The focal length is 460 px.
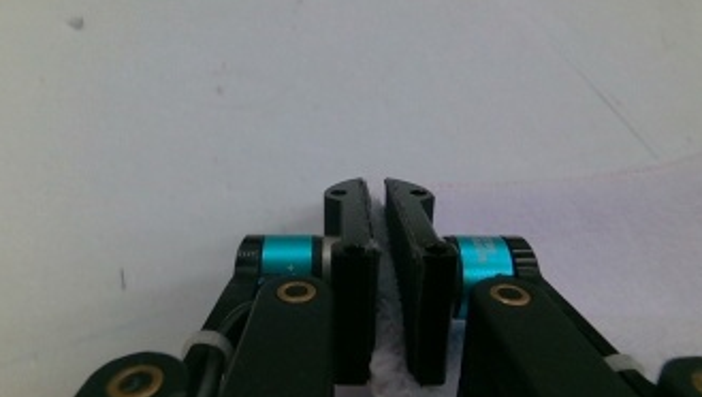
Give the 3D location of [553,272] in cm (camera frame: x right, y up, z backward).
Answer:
(6.0, -2.2, -13.9)

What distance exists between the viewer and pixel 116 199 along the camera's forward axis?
0.404ft

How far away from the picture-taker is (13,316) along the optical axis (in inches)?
3.98

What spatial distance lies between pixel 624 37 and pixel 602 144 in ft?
0.274

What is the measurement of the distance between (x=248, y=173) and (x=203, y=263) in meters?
0.032

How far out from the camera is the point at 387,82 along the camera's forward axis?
0.568 feet

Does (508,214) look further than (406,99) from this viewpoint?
No

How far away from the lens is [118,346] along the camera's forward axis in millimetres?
102

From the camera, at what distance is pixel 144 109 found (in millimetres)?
142

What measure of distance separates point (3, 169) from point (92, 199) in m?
0.026

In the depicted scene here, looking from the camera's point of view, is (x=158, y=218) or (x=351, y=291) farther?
(x=158, y=218)

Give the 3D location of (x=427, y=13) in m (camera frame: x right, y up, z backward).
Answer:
(0.033, 0.081, -0.205)

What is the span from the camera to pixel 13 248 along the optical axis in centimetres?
11.0

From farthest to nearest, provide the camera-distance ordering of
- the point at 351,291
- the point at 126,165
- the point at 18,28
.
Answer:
the point at 18,28
the point at 126,165
the point at 351,291

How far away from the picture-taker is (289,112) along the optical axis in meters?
0.155

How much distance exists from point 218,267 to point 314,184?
0.126 feet

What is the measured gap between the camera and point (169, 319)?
0.108 meters

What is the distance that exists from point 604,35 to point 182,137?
0.658 feet

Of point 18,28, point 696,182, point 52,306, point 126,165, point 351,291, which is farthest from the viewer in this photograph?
point 696,182

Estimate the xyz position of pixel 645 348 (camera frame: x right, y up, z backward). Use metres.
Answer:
(0.081, -0.042, -0.131)

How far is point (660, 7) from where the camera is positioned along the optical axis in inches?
9.91

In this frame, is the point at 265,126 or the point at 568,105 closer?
the point at 265,126
